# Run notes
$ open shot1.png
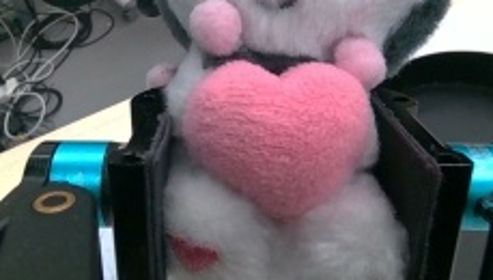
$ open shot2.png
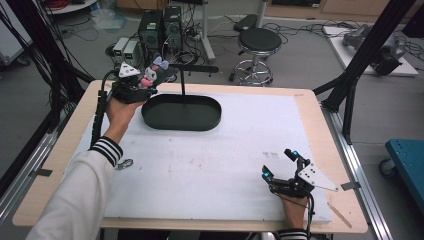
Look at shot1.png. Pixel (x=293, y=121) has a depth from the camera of 6.4 centimetres.
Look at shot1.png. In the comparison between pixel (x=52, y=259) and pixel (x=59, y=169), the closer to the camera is pixel (x=52, y=259).
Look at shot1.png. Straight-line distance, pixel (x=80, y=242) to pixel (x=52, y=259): 0.4 centimetres.
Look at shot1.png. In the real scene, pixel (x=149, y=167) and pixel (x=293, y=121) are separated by 2.5 centimetres, point to point.
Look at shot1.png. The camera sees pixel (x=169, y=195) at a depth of 7.9 centimetres.
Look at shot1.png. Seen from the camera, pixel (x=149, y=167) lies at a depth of 7.3 centimetres.
